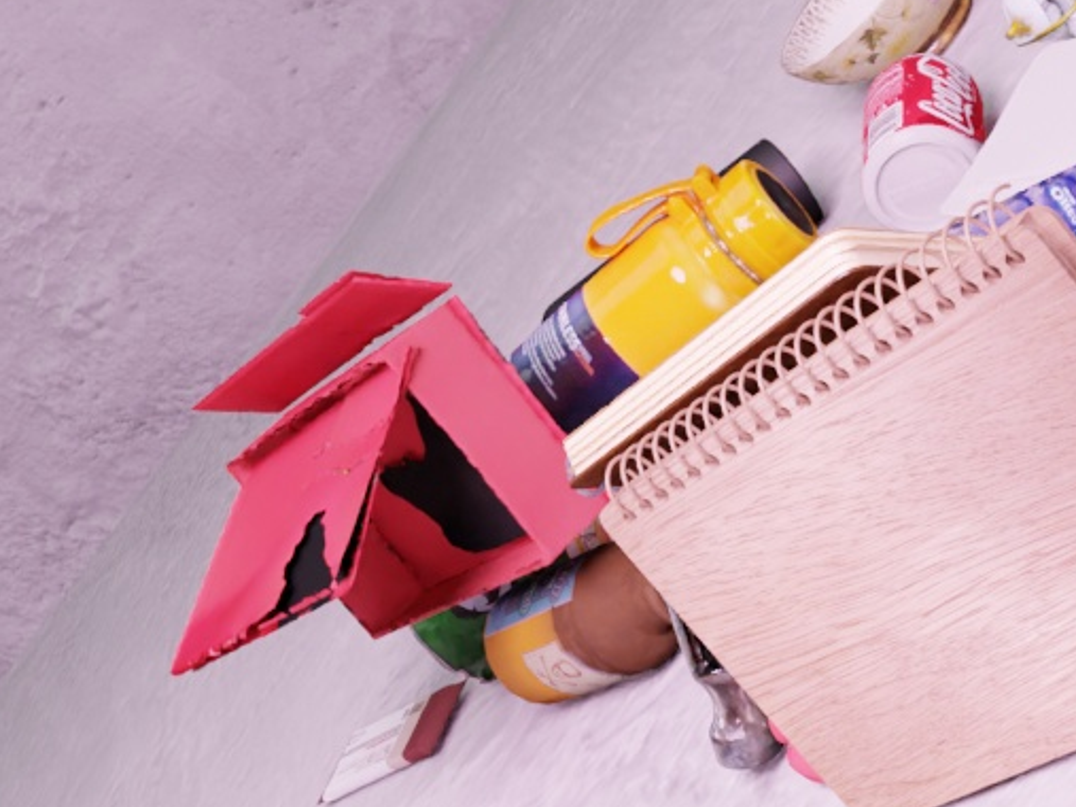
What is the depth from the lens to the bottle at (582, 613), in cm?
98.6
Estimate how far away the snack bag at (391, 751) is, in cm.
124.5
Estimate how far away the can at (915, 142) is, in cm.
102.4
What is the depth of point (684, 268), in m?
1.151
